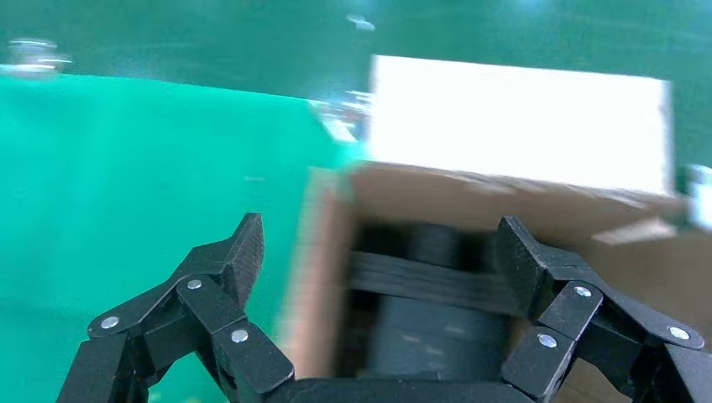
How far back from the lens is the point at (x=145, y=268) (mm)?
Roughly 490 millimetres.
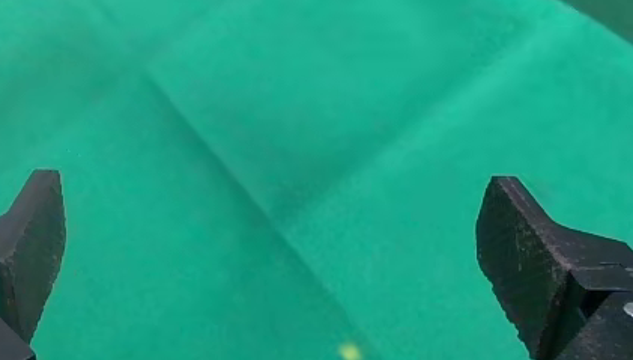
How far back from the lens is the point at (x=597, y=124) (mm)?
Roughly 552 millimetres.
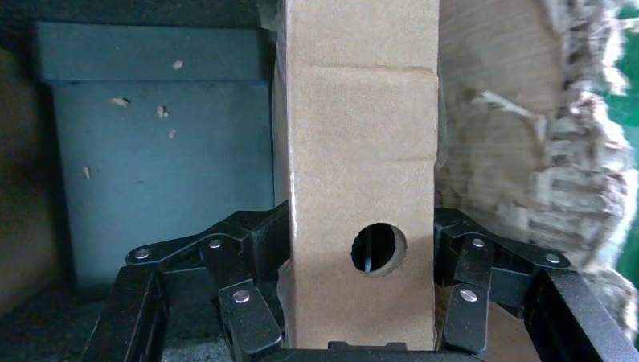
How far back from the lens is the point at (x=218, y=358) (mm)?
Roughly 219 millimetres.
